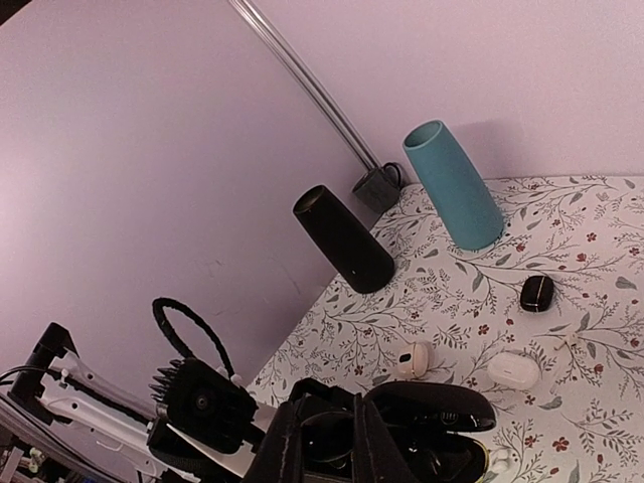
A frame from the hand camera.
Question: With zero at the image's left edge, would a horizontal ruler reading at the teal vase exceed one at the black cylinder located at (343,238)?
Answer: Yes.

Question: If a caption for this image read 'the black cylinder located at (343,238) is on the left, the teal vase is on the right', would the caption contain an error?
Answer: No.

